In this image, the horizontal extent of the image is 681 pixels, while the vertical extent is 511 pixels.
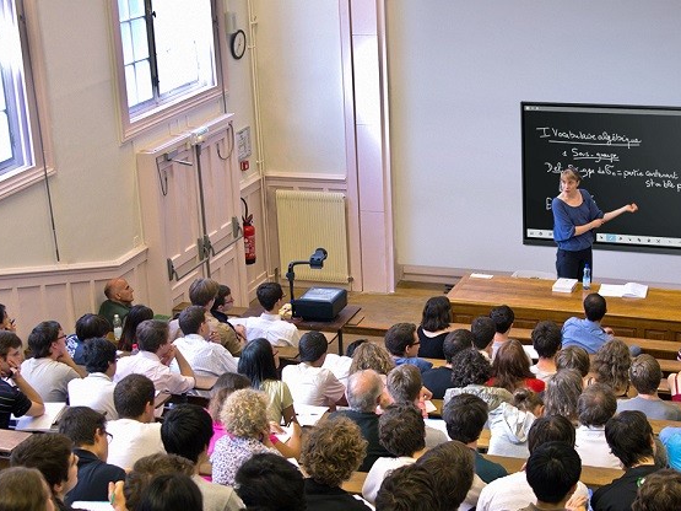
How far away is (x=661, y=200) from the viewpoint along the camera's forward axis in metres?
10.6

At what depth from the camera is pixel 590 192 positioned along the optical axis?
35.5ft

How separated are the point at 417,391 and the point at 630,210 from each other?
4.36 meters

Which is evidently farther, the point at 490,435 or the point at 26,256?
the point at 26,256

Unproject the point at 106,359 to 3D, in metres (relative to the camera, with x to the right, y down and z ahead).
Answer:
(-1.23, 0.55, 6.50)

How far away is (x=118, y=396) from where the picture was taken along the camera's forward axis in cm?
560

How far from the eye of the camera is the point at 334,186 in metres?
11.5

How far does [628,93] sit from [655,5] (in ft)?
2.52

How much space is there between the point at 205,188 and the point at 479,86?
8.54 ft

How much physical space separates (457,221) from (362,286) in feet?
3.65

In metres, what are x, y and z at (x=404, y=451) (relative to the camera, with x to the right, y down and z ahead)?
(0.27, 0.81, 5.09)

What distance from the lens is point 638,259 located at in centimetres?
1087

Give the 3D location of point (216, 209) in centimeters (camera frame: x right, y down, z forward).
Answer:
(-108, -40, 1070)

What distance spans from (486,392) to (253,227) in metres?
5.38

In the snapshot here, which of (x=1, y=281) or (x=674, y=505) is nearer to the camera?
(x=674, y=505)

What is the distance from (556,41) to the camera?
10525 millimetres

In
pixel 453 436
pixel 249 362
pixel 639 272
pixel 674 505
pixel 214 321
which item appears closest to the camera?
pixel 674 505

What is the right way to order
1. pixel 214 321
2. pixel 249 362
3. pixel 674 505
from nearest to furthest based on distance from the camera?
pixel 674 505 < pixel 249 362 < pixel 214 321

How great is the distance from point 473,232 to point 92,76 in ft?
13.2

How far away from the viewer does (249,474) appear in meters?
4.34

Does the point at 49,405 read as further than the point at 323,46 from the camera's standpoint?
No

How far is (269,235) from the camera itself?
11.8 m

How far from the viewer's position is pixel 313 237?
38.3ft
